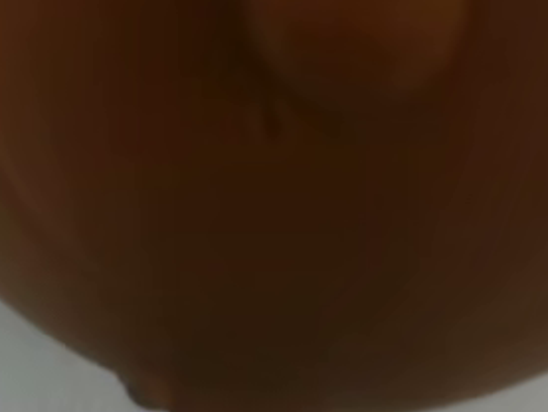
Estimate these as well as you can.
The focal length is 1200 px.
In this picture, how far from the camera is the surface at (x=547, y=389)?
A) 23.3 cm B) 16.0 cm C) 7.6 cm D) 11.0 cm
B
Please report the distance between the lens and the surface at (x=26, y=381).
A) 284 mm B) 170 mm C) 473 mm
B
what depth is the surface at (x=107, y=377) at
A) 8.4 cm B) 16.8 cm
B
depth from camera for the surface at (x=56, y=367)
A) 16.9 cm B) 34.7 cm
A
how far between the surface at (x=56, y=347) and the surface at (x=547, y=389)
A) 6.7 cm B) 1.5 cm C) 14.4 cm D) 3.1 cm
A
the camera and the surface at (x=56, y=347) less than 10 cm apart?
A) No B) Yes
A
